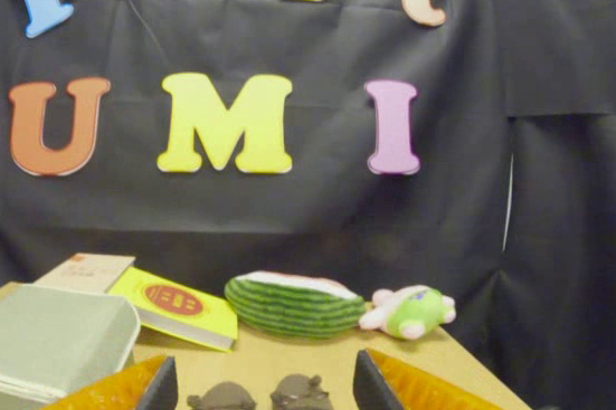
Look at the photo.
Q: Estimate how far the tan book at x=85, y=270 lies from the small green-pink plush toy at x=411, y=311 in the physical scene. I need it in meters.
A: Close to 0.720 m.
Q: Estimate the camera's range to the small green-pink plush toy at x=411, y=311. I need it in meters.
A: It's about 0.680 m away.
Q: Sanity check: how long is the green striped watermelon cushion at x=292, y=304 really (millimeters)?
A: Maybe 298 mm.
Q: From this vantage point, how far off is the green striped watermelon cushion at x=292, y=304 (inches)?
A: Depth: 28.1 in.
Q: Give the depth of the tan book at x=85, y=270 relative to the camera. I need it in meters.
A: Roughly 0.770 m.
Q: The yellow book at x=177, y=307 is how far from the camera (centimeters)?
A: It's roughly 71.8 cm from the lens.
